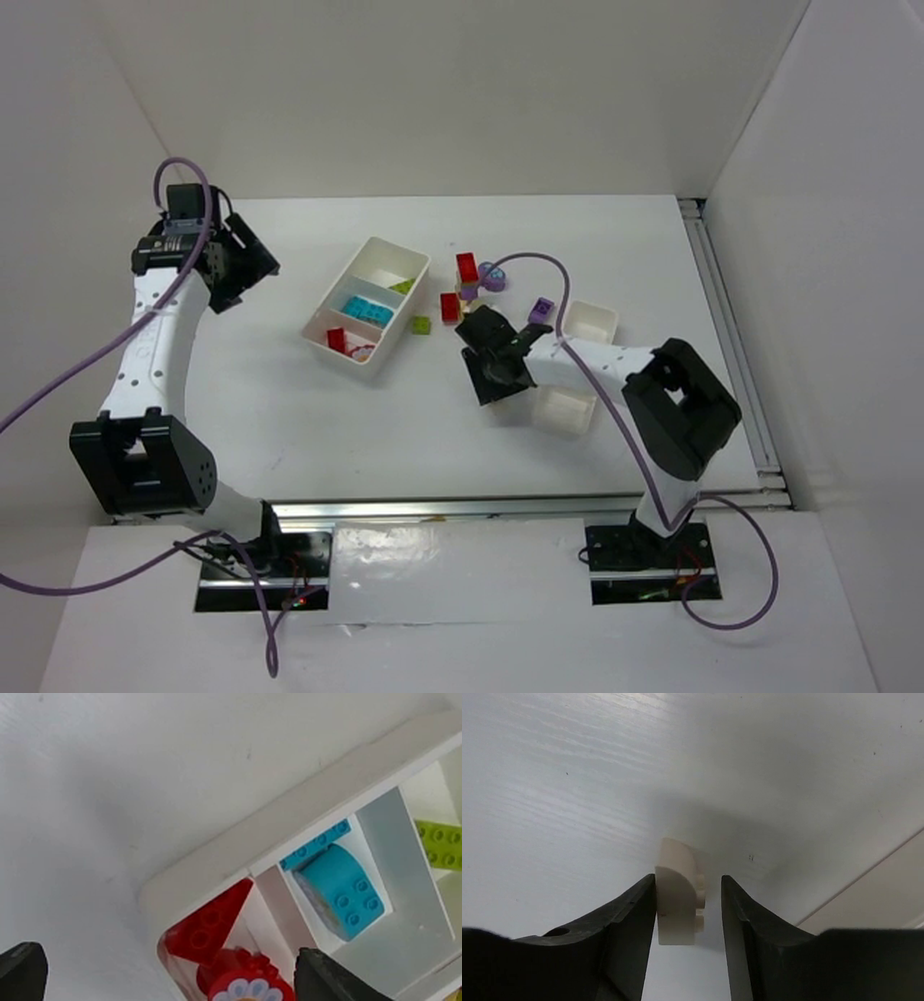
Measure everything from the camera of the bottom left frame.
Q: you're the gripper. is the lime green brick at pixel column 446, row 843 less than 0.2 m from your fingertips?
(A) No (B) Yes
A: (A) No
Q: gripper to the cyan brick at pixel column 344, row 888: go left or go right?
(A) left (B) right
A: (B) right
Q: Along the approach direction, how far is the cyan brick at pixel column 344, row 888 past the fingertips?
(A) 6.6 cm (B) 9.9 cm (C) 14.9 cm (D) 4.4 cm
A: (C) 14.9 cm
